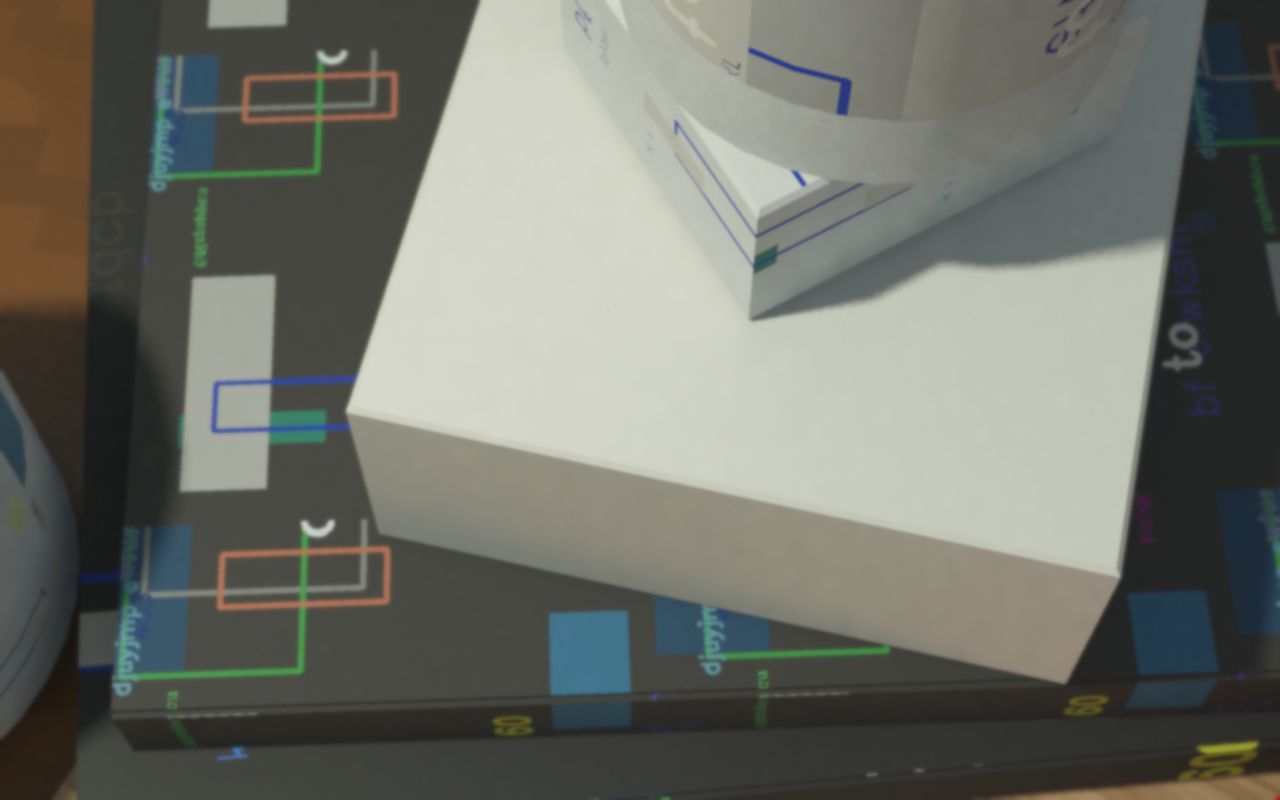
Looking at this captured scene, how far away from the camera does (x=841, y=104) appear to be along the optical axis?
0.27 meters

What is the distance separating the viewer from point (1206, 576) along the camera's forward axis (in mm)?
338

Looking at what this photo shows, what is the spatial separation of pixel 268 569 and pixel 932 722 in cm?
10.5

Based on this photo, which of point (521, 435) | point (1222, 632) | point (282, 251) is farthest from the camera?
point (282, 251)

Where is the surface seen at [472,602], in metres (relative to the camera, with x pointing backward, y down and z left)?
(-0.336, 0.031, 0.025)

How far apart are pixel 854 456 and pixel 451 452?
55mm

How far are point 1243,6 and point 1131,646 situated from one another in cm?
12.2

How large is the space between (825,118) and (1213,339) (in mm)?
111

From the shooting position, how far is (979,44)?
0.847ft

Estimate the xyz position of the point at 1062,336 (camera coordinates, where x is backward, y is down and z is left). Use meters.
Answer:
(-0.306, -0.009, -0.058)

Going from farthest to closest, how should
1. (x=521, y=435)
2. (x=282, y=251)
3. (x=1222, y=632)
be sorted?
(x=282, y=251)
(x=1222, y=632)
(x=521, y=435)

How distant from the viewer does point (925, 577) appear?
0.31m

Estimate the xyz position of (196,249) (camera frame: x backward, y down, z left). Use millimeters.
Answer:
(-363, -25, 73)

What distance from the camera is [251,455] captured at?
13.65 inches

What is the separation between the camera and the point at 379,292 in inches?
14.16

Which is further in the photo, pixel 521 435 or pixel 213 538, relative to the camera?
pixel 213 538

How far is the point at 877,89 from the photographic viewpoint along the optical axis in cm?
26.5

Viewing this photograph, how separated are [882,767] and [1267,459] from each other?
0.08m

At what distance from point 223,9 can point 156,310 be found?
0.196ft

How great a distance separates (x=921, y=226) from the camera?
0.31 meters

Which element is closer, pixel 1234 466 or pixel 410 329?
pixel 410 329

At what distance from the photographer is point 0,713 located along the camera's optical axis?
349mm
